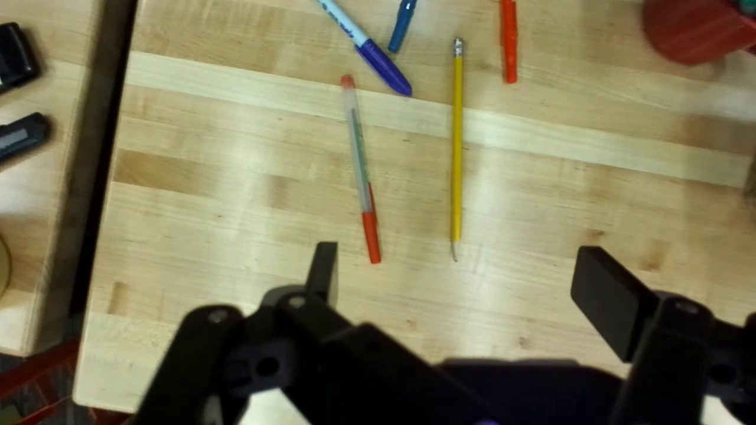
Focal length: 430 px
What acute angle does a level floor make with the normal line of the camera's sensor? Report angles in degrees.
88 degrees
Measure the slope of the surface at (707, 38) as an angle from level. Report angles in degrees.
88 degrees
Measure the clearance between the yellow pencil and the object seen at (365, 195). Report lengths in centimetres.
5.8 cm
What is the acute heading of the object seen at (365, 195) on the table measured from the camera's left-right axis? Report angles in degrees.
80 degrees
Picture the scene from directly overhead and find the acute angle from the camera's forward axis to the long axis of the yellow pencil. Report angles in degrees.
4 degrees
